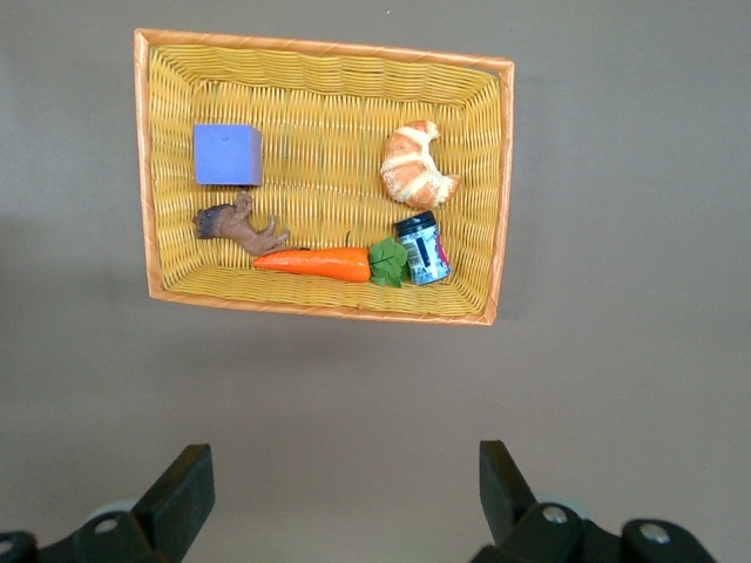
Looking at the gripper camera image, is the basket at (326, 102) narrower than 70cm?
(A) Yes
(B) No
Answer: (A)
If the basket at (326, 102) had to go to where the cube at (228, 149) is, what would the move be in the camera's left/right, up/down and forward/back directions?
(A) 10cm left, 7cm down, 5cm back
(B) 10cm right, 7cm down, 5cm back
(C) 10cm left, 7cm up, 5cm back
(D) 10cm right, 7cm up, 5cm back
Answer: (A)
